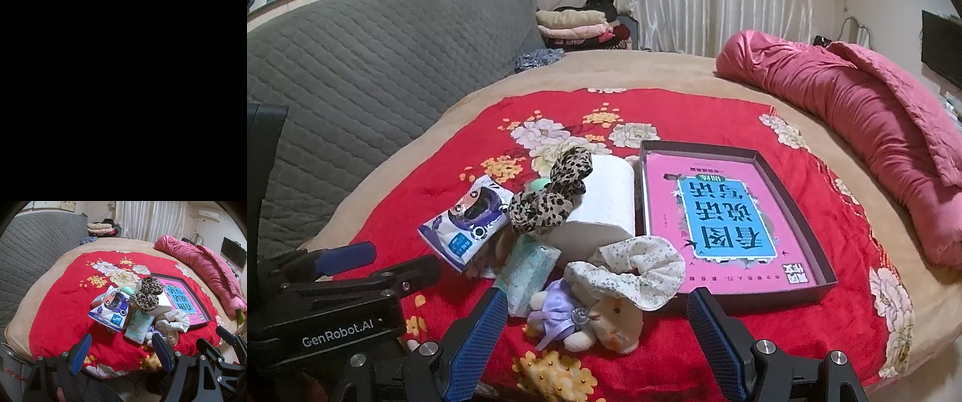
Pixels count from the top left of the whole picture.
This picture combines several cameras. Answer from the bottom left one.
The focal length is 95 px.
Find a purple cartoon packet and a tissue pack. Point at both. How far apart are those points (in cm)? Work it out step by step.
Purple cartoon packet: at (110, 309), depth ≈ 20.3 cm
Tissue pack: at (139, 327), depth ≈ 22.1 cm
Offset across the image ≈ 7.8 cm
Depth offset = 22.1 - 20.3 = 1.8 cm
Distance = sqrt(offset across the image^2 + depth offset^2) = sqrt(7.8^2 + 1.8^2) = 8.0 cm
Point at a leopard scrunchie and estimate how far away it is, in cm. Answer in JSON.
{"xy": [146, 297], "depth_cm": 22.1}
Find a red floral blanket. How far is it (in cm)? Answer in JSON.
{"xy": [61, 309], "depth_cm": 27.1}
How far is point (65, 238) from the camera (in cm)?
67.1
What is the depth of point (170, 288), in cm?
41.4
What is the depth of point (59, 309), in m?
0.268
